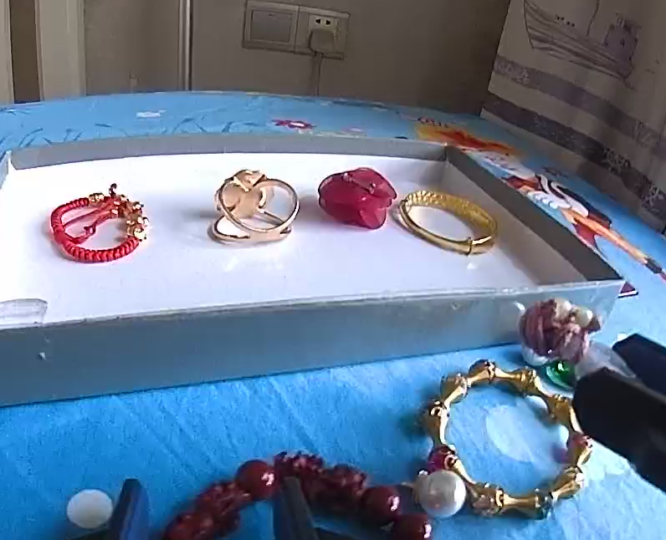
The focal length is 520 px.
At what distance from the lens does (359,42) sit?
2.796 feet

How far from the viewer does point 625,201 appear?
23.81 inches

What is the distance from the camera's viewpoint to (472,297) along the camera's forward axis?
0.613ft

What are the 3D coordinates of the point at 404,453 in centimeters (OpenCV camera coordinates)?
(2.4, 5.6, 15.5)

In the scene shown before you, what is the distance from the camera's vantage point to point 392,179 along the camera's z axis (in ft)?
1.136

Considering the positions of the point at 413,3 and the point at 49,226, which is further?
the point at 413,3

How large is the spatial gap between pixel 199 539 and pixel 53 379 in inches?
2.66

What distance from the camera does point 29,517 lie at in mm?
106

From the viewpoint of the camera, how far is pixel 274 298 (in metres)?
0.211

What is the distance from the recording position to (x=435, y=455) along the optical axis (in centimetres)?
14.8

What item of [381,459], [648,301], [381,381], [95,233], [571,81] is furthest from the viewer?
[571,81]

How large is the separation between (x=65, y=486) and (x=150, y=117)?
36.5cm

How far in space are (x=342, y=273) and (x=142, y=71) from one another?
72.2 cm

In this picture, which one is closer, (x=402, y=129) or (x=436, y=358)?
(x=436, y=358)

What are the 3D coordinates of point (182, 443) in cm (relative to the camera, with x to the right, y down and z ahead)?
(-4.3, 5.1, 14.0)

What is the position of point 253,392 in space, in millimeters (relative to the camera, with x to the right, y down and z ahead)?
(-26, 40, 164)

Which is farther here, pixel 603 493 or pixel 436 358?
pixel 436 358

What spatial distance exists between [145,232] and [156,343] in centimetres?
9.8

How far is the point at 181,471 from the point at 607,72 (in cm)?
72.2

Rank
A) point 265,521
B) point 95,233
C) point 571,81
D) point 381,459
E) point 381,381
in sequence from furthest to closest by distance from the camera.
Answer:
point 571,81 > point 95,233 > point 381,381 > point 381,459 > point 265,521

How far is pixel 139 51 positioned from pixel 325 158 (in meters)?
0.619

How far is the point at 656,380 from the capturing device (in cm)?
11.8

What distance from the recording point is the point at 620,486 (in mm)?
161
